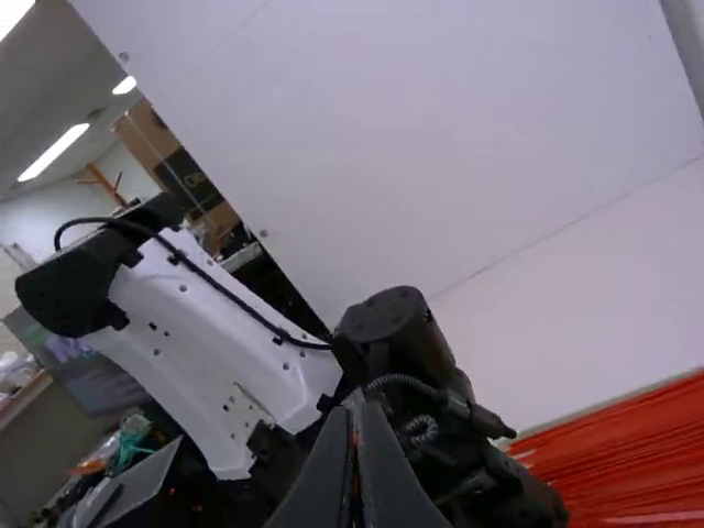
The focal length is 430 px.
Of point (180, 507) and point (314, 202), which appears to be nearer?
point (314, 202)

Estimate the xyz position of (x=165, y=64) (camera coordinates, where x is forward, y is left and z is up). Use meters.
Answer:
(0.744, 0.327, 0.356)

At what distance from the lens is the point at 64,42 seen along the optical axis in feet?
10.075

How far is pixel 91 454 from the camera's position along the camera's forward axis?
245.7cm

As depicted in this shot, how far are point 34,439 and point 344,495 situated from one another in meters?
3.355

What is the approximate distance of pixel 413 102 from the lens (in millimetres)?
728

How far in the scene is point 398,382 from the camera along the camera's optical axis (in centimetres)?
26.1

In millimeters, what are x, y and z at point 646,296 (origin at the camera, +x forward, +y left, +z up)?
(551, -377, -35)

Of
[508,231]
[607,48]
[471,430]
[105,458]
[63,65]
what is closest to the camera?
[471,430]

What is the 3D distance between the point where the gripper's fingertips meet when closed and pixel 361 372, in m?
0.198

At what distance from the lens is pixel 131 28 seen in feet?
2.374

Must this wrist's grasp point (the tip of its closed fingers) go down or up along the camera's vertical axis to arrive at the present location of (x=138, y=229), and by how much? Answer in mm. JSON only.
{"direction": "up", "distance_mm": 64}

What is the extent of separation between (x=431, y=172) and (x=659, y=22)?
400mm

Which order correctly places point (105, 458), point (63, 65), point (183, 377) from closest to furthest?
point (183, 377)
point (105, 458)
point (63, 65)

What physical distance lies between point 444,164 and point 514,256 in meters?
0.223

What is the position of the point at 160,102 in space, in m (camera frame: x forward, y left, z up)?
(0.775, 0.350, 0.301)

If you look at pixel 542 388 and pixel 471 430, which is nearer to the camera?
pixel 471 430

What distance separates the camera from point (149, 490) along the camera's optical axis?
1.253 m

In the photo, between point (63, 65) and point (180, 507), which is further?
point (63, 65)

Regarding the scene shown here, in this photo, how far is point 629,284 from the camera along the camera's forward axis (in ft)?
1.918

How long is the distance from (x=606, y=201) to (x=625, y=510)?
557 millimetres

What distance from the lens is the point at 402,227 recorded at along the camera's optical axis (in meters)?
0.825

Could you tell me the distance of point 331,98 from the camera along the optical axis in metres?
0.739

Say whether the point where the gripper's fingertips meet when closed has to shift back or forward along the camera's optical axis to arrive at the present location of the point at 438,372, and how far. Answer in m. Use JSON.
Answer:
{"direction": "forward", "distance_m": 0.178}

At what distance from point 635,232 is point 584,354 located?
25.4 centimetres

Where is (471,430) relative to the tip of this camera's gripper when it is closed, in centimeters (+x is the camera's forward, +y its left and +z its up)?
(17.1, -7.2, -6.5)

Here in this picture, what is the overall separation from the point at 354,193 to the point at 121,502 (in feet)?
3.980
